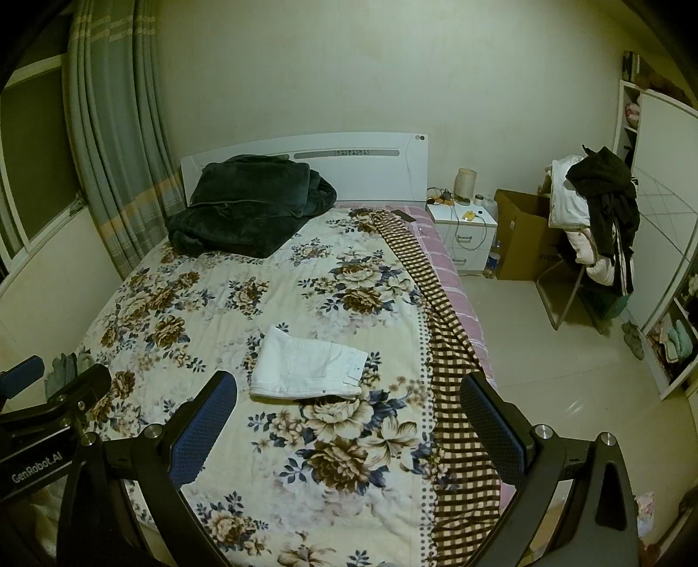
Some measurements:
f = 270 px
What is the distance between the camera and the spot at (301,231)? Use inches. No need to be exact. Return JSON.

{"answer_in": 56}

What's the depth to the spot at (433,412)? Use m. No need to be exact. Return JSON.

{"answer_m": 0.64}

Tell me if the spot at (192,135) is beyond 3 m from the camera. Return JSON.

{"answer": false}

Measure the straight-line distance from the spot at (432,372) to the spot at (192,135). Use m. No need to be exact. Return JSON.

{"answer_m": 2.13}

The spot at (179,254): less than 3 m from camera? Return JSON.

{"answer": true}

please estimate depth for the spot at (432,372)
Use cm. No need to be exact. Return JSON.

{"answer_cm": 74}

